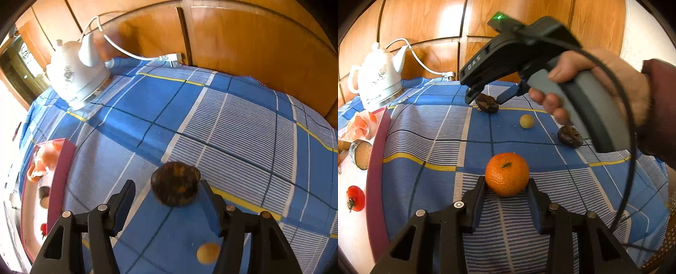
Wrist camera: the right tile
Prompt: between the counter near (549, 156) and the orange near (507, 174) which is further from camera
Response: The counter.

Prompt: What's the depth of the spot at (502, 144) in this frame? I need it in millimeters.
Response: 173 mm.

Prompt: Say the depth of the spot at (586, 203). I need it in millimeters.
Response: 116 mm.

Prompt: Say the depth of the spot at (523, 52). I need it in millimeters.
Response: 90 mm.

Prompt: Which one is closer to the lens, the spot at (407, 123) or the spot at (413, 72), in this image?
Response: The spot at (407, 123).

